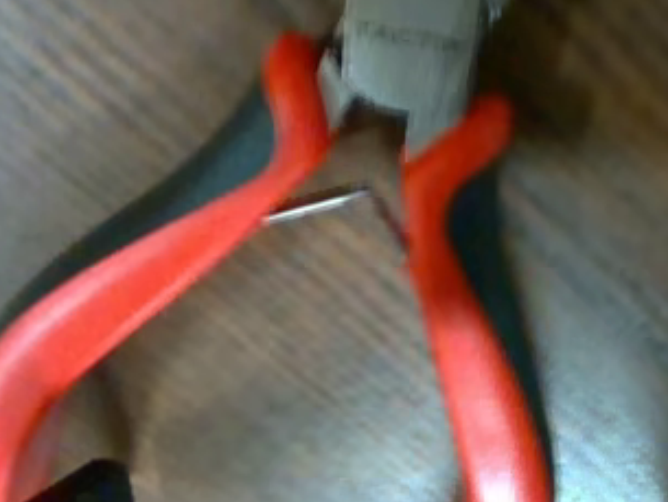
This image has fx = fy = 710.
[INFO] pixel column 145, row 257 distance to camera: 8.0cm
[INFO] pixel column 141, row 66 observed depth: 7.9cm
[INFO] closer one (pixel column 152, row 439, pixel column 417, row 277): pixel column 417, row 277
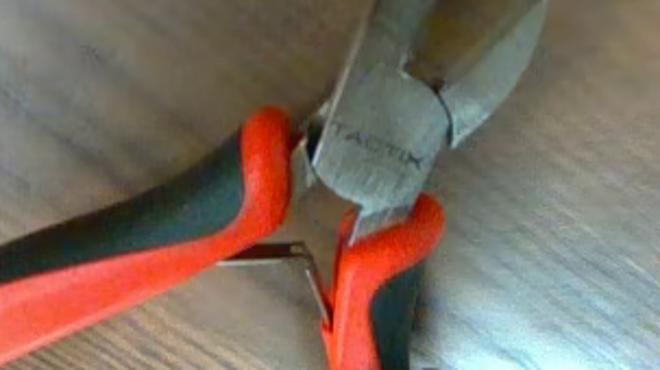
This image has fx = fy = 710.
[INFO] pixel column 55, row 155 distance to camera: 9.4cm
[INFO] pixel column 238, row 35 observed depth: 8.5cm
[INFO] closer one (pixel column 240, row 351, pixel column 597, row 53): pixel column 597, row 53
